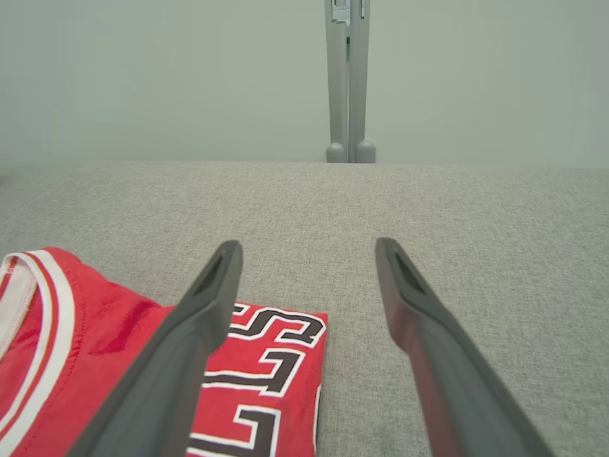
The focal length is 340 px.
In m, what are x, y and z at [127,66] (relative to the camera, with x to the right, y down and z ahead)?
(-0.345, -0.317, 0.637)

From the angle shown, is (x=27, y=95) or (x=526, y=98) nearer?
(x=526, y=98)

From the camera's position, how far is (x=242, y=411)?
14.9 centimetres

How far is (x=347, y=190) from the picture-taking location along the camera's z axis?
331 millimetres

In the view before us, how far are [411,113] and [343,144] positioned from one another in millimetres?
141

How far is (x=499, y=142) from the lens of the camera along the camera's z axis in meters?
0.645

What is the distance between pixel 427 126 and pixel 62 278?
633 millimetres

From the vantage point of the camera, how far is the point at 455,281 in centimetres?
22.7

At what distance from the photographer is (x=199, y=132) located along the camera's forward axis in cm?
71.0

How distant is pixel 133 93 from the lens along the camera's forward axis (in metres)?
0.671

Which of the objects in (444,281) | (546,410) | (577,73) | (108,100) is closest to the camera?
(546,410)

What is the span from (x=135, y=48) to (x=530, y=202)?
68.5cm

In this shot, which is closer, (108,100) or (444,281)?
(444,281)

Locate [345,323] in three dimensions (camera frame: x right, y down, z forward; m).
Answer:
(0.025, 0.059, 0.207)

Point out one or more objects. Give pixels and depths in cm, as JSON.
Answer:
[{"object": "garment", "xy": [83, 347], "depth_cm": 17.2}]

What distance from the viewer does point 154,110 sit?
0.689m

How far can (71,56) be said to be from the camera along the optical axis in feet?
2.086

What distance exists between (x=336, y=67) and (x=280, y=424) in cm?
59.2
